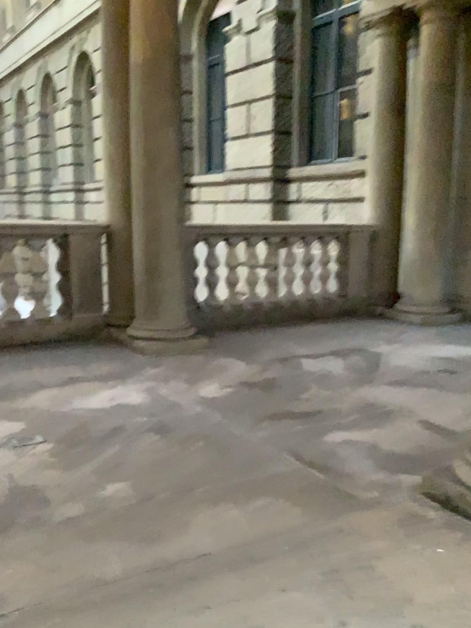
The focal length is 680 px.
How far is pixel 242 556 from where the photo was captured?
2198 millimetres

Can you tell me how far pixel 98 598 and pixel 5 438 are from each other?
1538 mm

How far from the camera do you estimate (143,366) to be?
15.6ft

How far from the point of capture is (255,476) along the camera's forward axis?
286 cm

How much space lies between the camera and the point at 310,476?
2859 millimetres

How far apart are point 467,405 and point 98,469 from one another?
214 centimetres

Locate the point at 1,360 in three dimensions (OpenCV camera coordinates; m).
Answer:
(-1.65, 0.33, 4.90)

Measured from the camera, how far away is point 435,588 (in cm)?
201

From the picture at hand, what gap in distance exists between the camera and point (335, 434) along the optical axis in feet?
11.1

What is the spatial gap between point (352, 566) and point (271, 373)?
2.44 m

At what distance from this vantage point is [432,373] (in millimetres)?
4517

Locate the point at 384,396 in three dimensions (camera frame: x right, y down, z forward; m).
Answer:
(0.89, 0.49, 4.02)

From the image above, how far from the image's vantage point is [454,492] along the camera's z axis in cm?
262

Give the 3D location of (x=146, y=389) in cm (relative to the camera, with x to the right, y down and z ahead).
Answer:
(-54, 46, 417)

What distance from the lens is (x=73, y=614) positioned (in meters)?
1.88

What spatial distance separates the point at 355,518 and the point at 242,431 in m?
1.04
